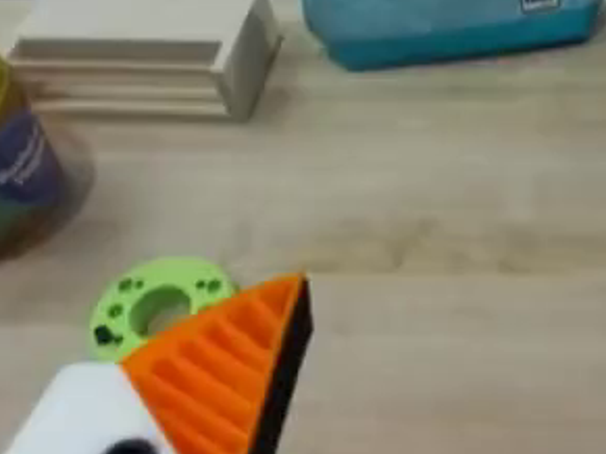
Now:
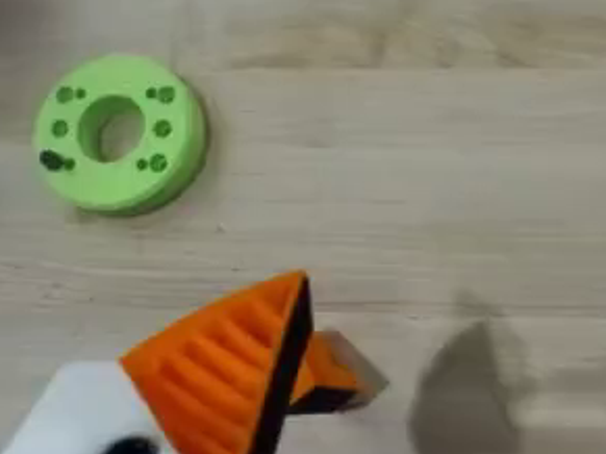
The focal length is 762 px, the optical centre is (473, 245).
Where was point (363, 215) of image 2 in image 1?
[374, 393]
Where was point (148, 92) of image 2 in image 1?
[198, 283]
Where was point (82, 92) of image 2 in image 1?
[140, 283]
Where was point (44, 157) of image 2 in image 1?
[98, 331]
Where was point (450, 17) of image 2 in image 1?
[460, 236]
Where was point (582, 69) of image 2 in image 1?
[571, 276]
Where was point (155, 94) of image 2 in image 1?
[203, 285]
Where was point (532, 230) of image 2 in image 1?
[528, 408]
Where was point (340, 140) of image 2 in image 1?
[359, 330]
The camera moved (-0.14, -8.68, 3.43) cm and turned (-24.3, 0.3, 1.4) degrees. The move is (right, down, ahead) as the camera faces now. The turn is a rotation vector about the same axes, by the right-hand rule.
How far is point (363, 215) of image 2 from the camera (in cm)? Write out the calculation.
Match in image 1: (374, 393)
Lens distortion: small
Corrected for the turn = (374, 393) rotated by (24.3, -0.3, -1.4) degrees = (369, 67)
Shift in y = 67 - 215 = -148 px
Pixels from centre = 67 - 245 = -178 px
Depth = (focal length * move down - pixels from centre * move ahead) / shift = (762 * (-8.68) - (-178) * 3.43) / (-148) = (-6614.16 - (-610.54)) / (-148) = -6003.62 / (-148) = 40.6 cm
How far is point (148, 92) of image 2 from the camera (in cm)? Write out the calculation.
Match in image 1: (198, 283)
Lens distortion: small
Corrected for the turn = (198, 283) rotated by (24.3, -0.3, -1.4) degrees = (171, -47)
Shift in y = -47 - 92 = -139 px
Pixels from centre = -47 - 245 = -292 px
Depth = (focal length * move down - pixels from centre * move ahead) / shift = (762 * (-8.68) - (-292) * 3.43) / (-139) = (-6614.16 - (-1001.56)) / (-139) = -5612.6 / (-139) = 40.4 cm
